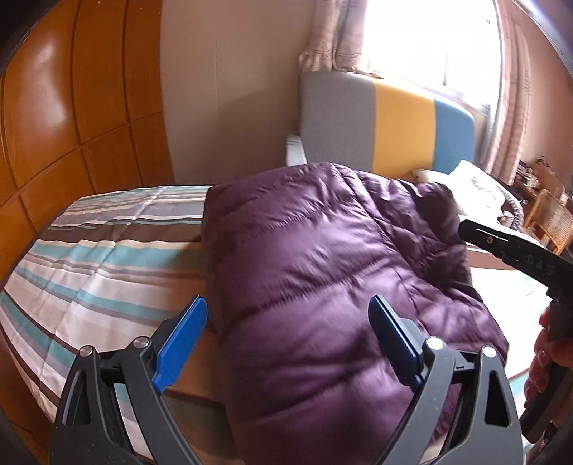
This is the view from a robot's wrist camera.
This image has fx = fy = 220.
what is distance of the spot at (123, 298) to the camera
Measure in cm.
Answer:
23.8
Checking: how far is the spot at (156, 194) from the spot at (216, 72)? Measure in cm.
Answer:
109.0
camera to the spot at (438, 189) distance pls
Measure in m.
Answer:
0.203
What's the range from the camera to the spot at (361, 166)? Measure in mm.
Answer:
1015
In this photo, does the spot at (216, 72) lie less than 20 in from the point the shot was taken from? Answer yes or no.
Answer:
no
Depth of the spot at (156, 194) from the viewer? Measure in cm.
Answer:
45.7
